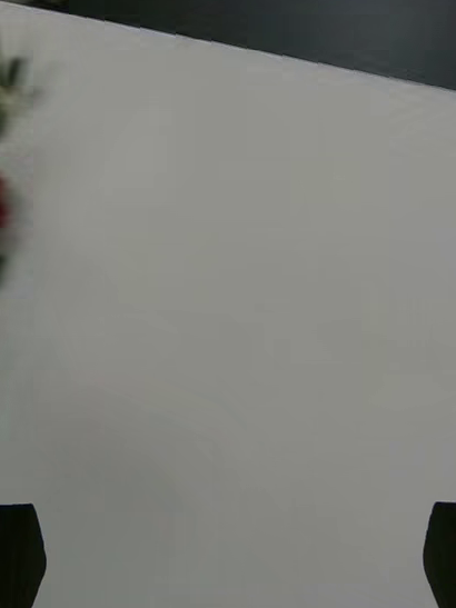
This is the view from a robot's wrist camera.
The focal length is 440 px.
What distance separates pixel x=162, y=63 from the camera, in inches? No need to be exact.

16

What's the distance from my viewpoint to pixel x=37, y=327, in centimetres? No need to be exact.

41

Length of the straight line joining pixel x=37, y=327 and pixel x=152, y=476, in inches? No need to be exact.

7

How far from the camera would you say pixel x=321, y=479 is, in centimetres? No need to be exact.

32

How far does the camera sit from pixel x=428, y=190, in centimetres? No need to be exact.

32

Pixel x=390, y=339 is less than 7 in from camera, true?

No

